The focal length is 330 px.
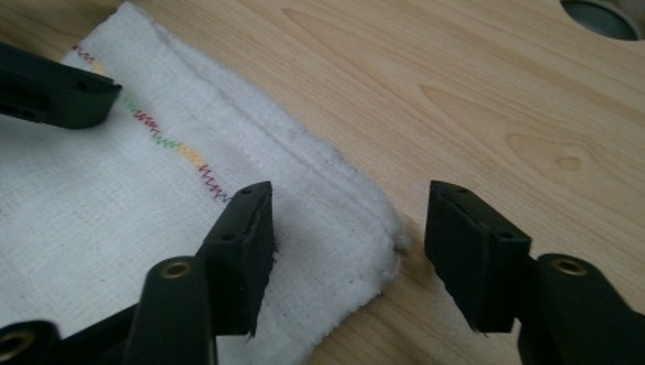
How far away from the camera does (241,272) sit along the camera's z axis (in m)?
0.06

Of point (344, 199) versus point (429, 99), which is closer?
point (344, 199)

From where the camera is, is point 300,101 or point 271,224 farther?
point 300,101

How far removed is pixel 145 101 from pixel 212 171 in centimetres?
3.9

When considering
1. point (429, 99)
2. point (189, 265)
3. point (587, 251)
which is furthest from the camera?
point (429, 99)

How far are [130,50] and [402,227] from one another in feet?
0.37

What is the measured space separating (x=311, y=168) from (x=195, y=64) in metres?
0.06

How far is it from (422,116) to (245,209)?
88mm

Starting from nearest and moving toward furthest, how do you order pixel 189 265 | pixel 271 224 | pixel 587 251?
1. pixel 189 265
2. pixel 271 224
3. pixel 587 251

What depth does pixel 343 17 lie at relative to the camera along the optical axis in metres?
0.16

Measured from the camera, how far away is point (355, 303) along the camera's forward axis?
0.09 metres

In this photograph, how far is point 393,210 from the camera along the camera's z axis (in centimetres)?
10.5

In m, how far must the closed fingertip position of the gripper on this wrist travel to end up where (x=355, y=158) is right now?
0.02

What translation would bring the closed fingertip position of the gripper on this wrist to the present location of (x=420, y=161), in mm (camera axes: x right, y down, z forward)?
(28, -14, 12)

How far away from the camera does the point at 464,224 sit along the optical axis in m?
0.07

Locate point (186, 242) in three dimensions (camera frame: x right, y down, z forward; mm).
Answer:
(-37, 17, 91)

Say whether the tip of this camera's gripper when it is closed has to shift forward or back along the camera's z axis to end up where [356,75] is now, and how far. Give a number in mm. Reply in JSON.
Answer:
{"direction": "forward", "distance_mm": 29}

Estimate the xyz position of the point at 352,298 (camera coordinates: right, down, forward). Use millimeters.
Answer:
(8, 30, 85)

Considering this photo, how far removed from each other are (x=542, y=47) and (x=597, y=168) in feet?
0.20

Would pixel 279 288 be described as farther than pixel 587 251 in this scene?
No

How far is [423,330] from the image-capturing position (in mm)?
100

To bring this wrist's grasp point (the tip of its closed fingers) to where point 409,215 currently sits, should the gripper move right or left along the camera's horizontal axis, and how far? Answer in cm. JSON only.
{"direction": "right", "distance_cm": 2.2}

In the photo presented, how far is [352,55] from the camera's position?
0.15 metres

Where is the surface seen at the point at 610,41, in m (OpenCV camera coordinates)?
(0.131, -0.064, 0.149)

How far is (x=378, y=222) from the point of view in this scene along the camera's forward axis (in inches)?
3.58

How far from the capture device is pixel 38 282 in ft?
0.28

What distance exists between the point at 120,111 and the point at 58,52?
0.07 m
